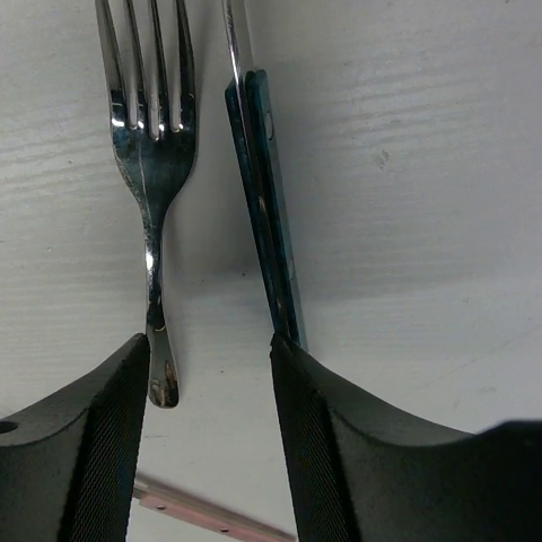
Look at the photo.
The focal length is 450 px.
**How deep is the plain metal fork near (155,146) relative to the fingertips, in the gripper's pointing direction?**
Something like 2.2 cm.

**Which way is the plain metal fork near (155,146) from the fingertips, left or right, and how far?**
1.5 cm to the left.

